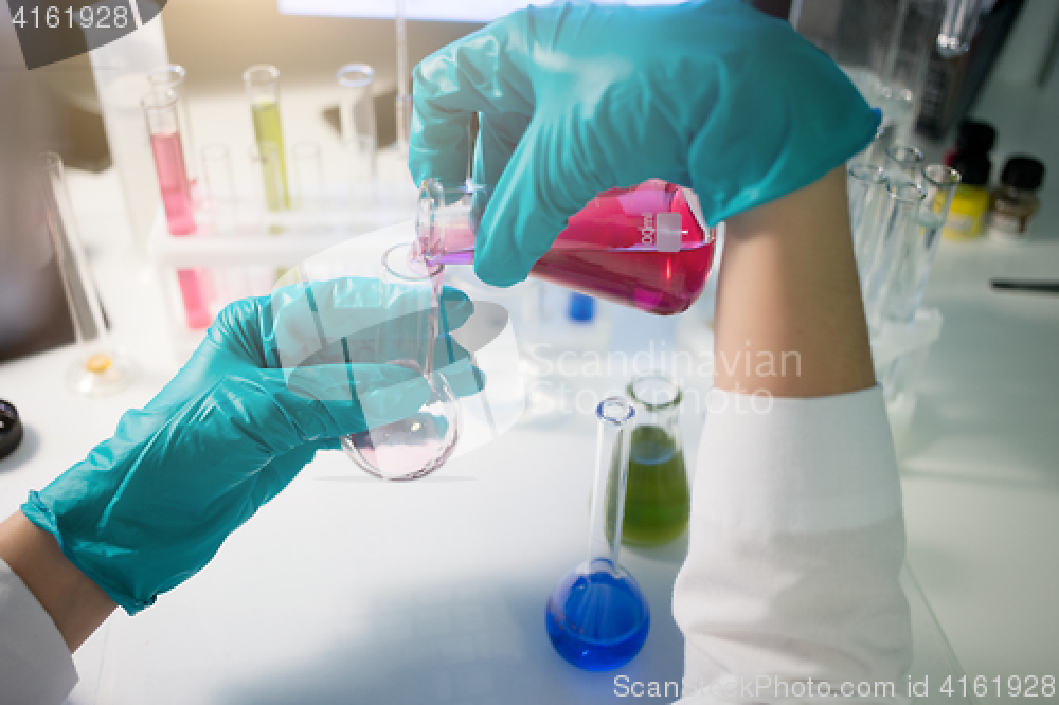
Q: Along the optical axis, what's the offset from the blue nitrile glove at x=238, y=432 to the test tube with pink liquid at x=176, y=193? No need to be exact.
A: roughly 142 millimeters
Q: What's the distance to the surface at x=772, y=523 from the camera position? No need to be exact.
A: roughly 464 millimeters
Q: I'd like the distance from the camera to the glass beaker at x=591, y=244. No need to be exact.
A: roughly 529 millimeters
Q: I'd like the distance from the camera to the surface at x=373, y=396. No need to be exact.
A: roughly 524 millimeters
